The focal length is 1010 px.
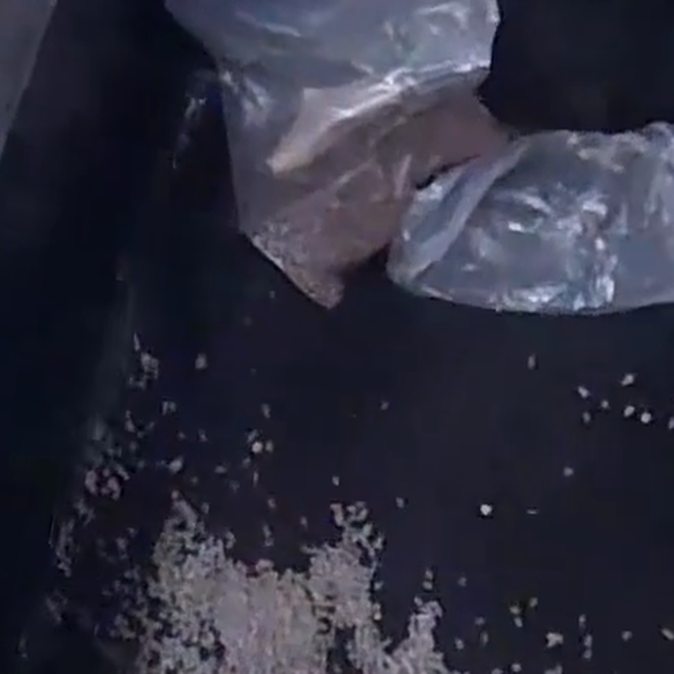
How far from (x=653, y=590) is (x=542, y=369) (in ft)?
0.37

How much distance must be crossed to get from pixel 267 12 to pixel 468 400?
0.655ft

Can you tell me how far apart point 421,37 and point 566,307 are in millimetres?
144

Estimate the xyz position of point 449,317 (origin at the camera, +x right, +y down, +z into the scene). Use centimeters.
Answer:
(5.5, -1.0, 49.9)

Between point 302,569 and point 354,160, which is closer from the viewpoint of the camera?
point 302,569

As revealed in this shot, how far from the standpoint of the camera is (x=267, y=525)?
0.46 metres

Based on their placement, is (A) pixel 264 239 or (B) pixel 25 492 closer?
(B) pixel 25 492

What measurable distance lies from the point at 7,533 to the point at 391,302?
0.21 m

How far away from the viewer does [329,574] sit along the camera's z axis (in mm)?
453

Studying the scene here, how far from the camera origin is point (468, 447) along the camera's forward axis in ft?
1.56

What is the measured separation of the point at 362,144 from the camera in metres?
0.50

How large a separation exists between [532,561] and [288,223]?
20.1 centimetres

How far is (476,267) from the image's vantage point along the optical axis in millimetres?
507

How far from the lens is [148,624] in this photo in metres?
0.45

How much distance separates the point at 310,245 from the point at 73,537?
17.8 centimetres

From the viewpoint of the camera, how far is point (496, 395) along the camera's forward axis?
48.3 centimetres

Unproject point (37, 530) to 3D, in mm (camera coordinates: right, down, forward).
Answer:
(-133, 86, 455)

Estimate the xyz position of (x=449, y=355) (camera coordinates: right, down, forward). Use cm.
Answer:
(5.5, 0.9, 49.3)

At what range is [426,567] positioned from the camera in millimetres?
454

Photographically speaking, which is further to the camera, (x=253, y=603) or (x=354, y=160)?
(x=354, y=160)

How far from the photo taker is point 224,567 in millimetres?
455
